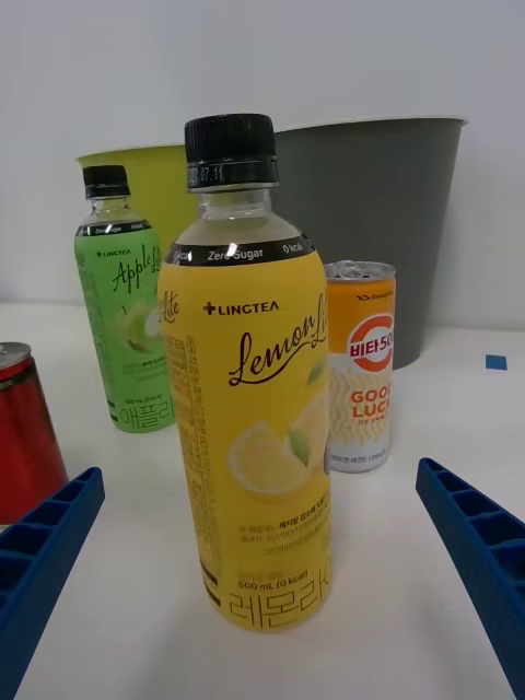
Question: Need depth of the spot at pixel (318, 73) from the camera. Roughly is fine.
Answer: 491 mm

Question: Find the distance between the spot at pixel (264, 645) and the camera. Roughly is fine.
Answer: 186 mm

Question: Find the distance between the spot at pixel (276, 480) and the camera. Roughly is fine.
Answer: 160 mm

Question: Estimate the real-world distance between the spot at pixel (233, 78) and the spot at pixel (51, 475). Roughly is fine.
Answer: 502 mm

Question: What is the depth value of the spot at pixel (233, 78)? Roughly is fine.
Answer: 530 mm

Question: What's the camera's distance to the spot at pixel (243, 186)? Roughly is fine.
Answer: 136 mm

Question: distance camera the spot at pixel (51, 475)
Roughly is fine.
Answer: 271 mm

